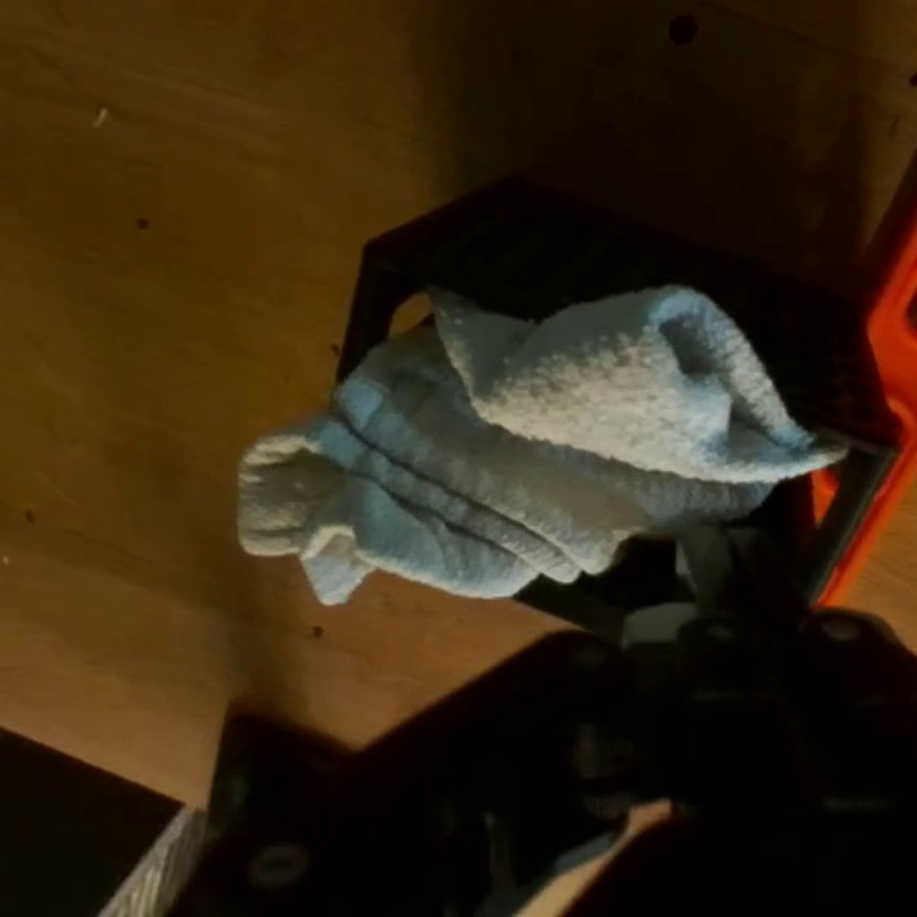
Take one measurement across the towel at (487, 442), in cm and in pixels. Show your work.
Physical size ≈ 13.3 cm
Opposite edges: (247, 452), (808, 430)
Size in pixels = √((808 − 247)² + (452 − 430)²) = 561 px
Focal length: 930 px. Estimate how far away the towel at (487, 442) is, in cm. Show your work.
Depth = focal length × physical size ÷ size in pixels = 930 × 13.3 ÷ 561 = 22.0 cm
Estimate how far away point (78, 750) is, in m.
0.521
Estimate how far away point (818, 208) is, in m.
0.319
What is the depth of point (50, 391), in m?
0.429
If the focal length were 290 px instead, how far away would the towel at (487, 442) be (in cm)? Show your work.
Depth = focal length × physical size ÷ size in pixels = 290 × 13.3 ÷ 561 = 6.9 cm
